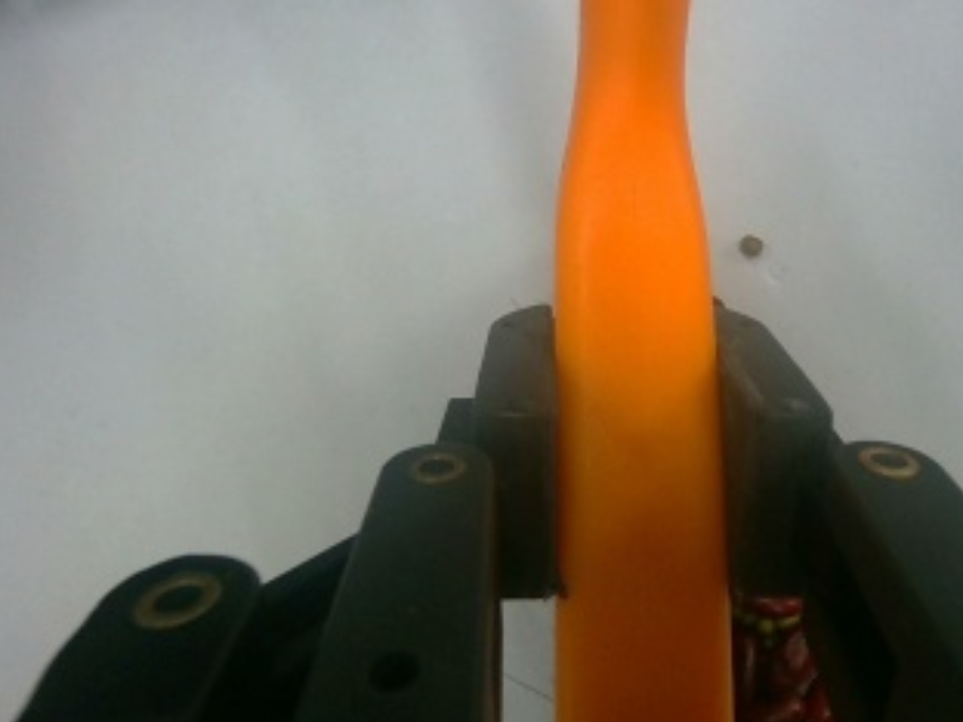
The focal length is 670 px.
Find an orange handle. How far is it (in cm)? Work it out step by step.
Position in the image: (643, 606)
Opposite edges: (560, 370), (714, 370)
Size in pixels = 714 − 560 = 154 px
Real size ≈ 2.1 cm
Depth = focal length × real size ÷ size in pixels = 670 × 2.1 ÷ 154 = 9.1 cm
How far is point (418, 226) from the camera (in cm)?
17.8
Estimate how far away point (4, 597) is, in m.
0.174
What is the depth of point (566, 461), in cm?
8.8
